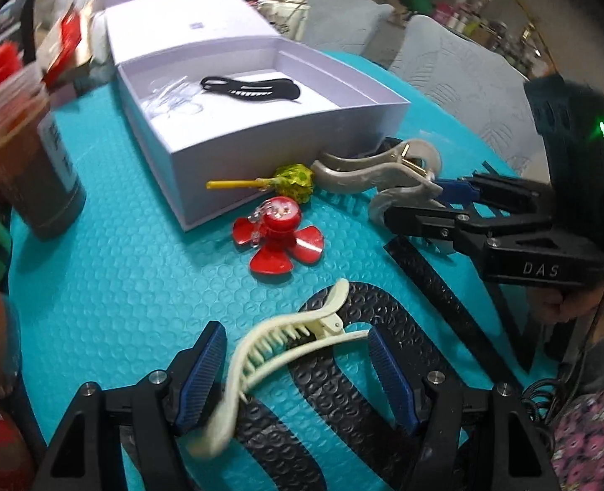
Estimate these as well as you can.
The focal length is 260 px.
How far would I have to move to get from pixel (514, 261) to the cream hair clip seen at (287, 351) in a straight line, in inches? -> Roughly 5 in.
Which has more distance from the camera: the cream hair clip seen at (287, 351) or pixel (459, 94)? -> Farther: pixel (459, 94)
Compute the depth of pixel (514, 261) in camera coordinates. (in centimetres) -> Estimated at 8 cm.
